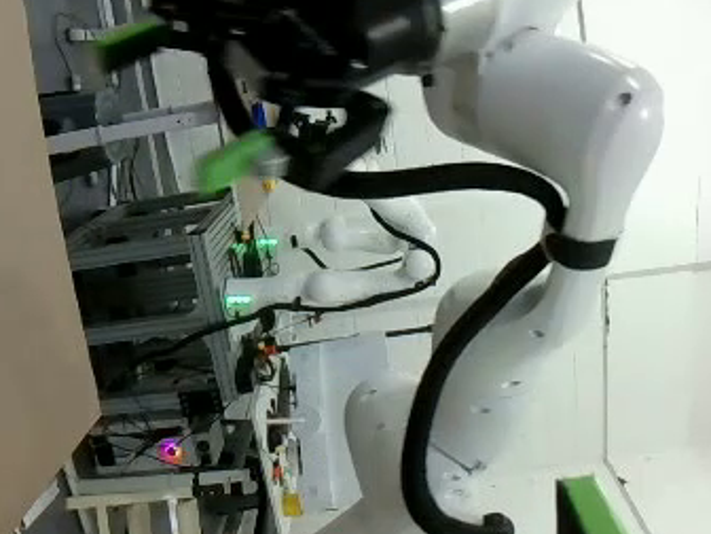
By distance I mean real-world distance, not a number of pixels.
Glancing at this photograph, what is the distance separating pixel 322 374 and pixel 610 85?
7.401 ft

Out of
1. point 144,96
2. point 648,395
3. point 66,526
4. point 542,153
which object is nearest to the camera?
point 542,153

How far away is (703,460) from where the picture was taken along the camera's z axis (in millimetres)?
4525

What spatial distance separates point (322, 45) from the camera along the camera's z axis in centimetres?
38.2

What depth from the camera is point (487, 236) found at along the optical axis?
4.415m

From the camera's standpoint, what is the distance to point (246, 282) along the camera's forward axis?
297.8cm

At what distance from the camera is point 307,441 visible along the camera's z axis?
100.02 inches

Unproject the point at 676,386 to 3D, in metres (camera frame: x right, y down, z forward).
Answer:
(2.081, 0.753, 4.645)

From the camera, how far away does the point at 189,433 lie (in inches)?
106.16

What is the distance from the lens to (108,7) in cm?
389.4

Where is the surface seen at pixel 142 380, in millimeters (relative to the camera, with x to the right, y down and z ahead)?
(-809, 427, 2828)

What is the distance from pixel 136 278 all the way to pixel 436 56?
8.351ft

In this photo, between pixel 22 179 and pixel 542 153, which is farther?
pixel 22 179

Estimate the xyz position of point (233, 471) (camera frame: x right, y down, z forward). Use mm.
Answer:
(-416, 698, 2548)

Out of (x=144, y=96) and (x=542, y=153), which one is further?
(x=144, y=96)

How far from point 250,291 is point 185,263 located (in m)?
0.304

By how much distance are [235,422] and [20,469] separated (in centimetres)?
196.8

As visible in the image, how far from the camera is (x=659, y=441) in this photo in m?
4.768

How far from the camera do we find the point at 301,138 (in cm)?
37.0

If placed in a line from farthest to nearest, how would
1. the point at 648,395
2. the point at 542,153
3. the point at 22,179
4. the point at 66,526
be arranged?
the point at 648,395
the point at 66,526
the point at 22,179
the point at 542,153

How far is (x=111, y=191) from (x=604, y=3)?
9.327 feet

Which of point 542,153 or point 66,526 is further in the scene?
point 66,526

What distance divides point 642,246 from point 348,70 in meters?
4.410
